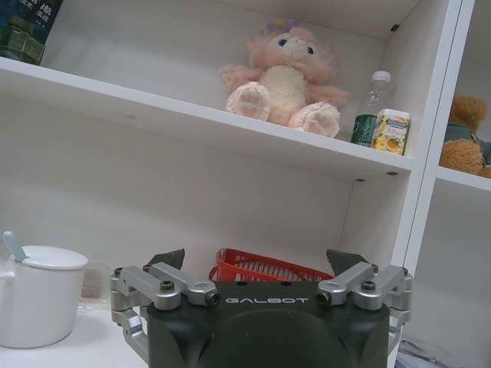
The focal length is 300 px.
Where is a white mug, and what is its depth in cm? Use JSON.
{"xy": [34, 296], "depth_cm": 33.7}
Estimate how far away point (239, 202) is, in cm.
68.2
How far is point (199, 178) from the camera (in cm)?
68.5
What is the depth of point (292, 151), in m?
0.523
